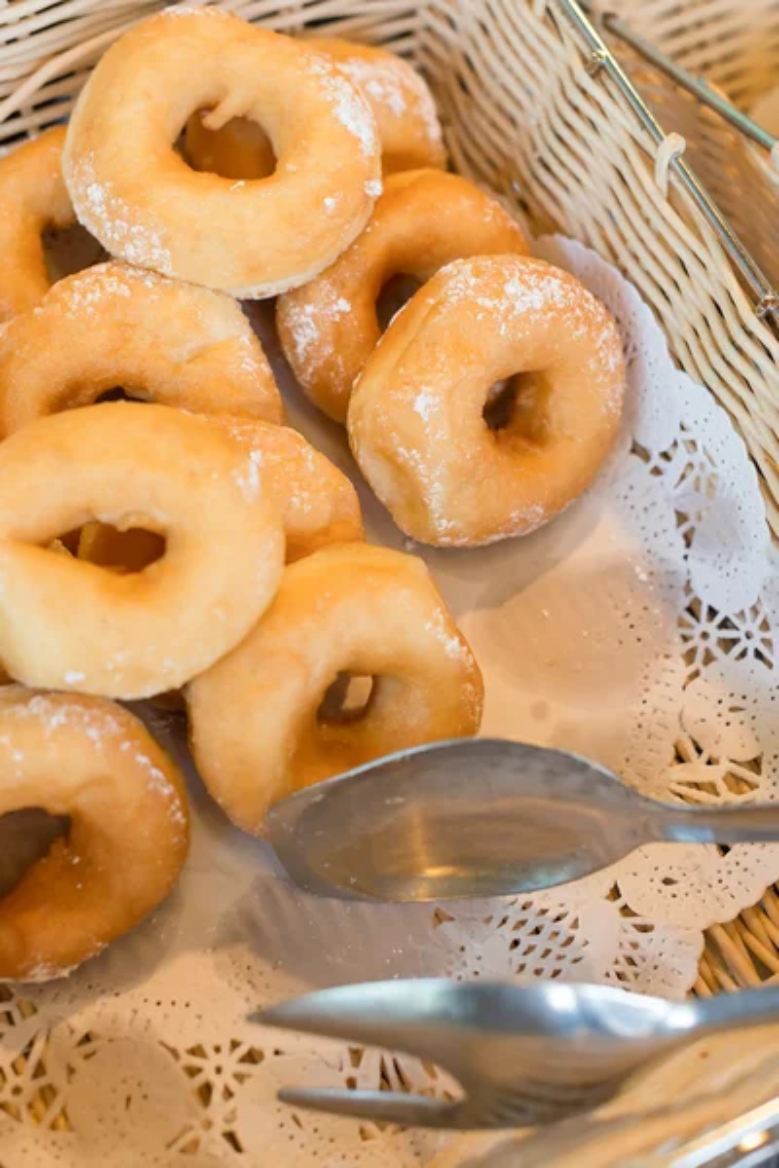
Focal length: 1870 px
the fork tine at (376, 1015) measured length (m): 0.05
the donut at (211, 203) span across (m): 0.09
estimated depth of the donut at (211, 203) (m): 0.52
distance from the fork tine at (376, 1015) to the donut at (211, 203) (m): 0.23
